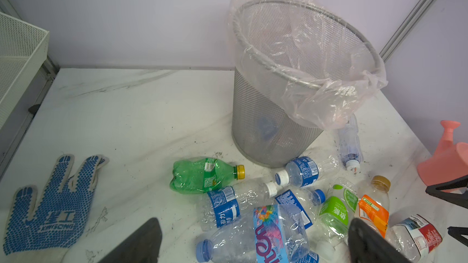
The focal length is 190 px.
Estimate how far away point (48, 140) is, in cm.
40.8
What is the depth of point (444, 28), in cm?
62.3
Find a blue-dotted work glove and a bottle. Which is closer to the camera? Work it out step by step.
Blue-dotted work glove: at (42, 233), depth ≈ 31.5 cm
Bottle: at (201, 176), depth ≈ 39.9 cm
Depths: 31.5 < 39.9
Closer: blue-dotted work glove
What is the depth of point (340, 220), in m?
0.380
